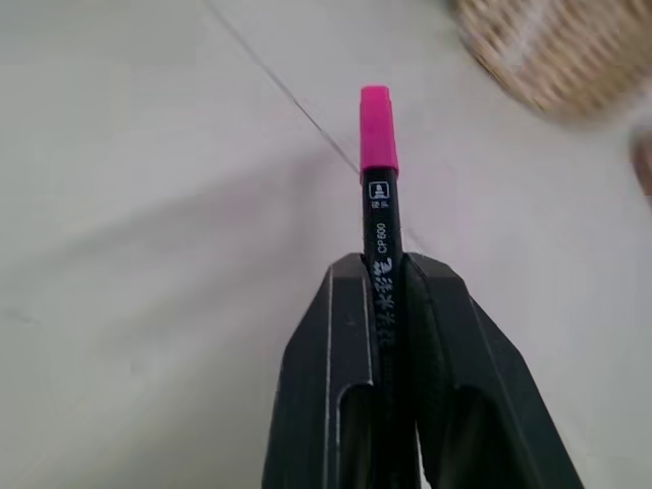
depth reading for the bright pink cap seen at (375,126) (centimetres):
12
closest between pixel (506,351) and the marker seen at (381,245):
pixel (506,351)
camera range to pixel (399,268) (centimetres):
9
estimated 3D distance, the marker seen at (381,245) to the bright pink cap seen at (375,126) (centimetres):
4
pixel (365,288) camera depth (centimetres):
7
